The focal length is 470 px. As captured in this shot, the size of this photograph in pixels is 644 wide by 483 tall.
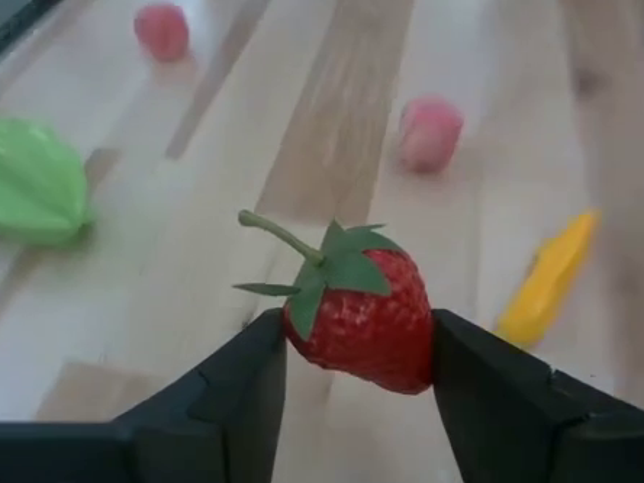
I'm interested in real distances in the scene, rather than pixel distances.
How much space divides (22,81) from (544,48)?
0.948 ft

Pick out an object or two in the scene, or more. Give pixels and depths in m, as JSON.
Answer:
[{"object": "red strawberry", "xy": [358, 315], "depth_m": 0.093}]

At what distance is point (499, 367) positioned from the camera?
0.246ft

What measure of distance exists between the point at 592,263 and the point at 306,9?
8.80 inches

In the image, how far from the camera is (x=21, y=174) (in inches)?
6.56

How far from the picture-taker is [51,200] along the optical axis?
0.548 ft

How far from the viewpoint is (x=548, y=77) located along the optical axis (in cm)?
24.4

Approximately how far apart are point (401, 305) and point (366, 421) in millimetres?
62

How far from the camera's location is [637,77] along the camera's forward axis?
24.2 cm

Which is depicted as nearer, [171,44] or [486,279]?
[486,279]

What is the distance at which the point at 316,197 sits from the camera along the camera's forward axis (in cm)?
19.8

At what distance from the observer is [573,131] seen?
0.718 ft

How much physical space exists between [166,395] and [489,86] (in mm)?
229

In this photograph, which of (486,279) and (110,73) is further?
(110,73)

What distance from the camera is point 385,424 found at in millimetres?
141

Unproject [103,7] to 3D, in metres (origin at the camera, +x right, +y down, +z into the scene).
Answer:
(-0.144, -0.154, 0.307)

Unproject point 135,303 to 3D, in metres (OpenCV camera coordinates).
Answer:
(-0.068, 0.023, 0.169)

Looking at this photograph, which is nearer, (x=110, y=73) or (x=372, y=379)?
(x=372, y=379)
